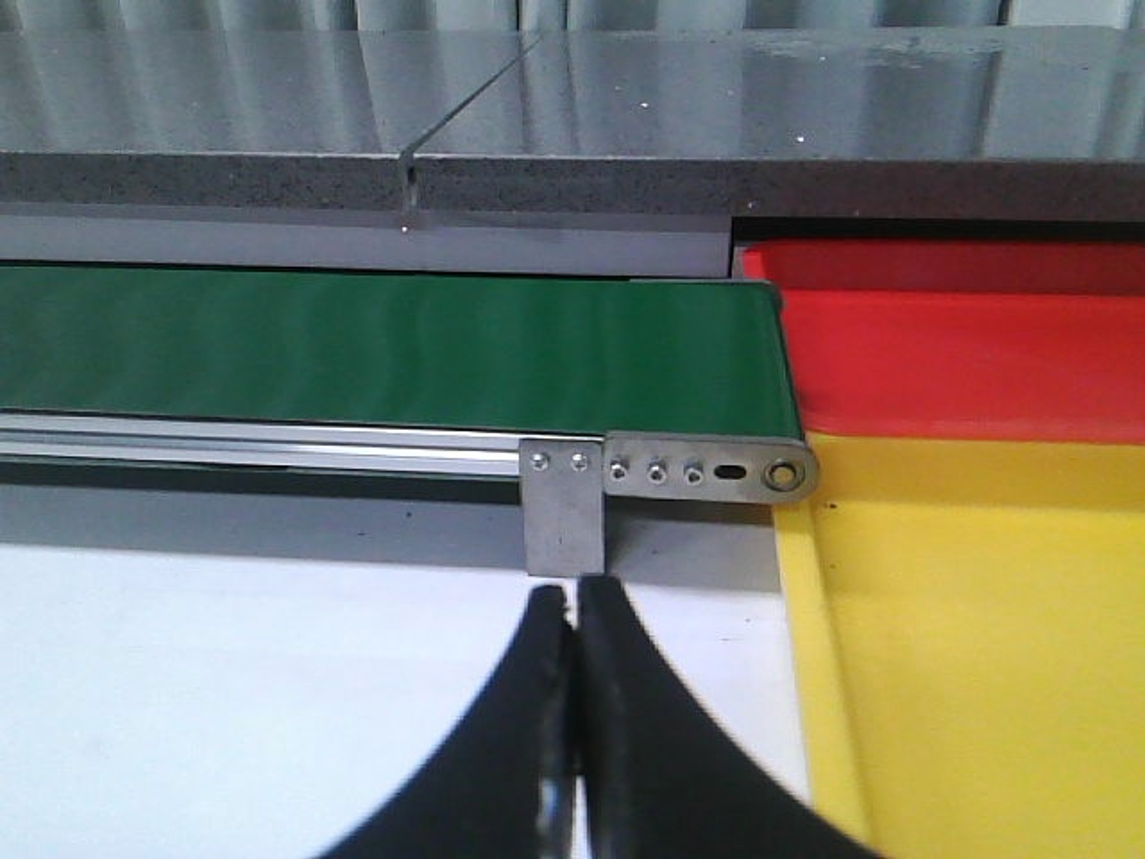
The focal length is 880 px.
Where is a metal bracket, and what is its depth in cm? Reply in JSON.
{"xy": [562, 473], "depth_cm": 34.5}
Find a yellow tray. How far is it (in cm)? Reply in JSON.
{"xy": [963, 577], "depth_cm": 36.1}
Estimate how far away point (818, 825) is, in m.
0.06
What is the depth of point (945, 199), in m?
0.56
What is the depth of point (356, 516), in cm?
41.4
